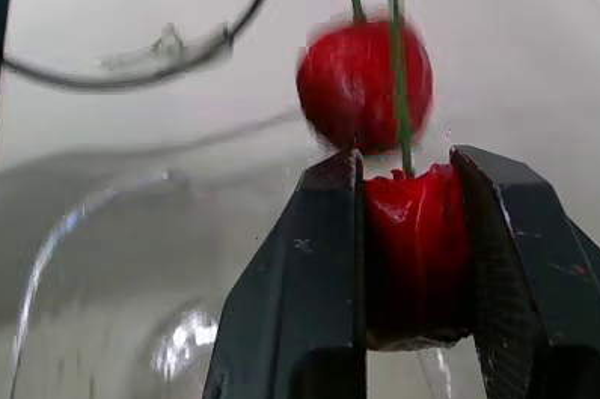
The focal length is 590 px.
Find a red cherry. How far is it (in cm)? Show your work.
Pixel: (419, 250)
Endpoints: (417, 177), (419, 338)
Size in pixels = sqrt((419 - 417)^2 + (338 - 177)^2) = 161 px
Actual size ≈ 2.2 cm
Distance from the camera = focal length * actual size / size in pixels = 590 * 2.2 / 161 = 8.1 cm
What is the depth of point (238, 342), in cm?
6.1
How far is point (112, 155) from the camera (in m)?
0.316
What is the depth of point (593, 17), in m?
0.402
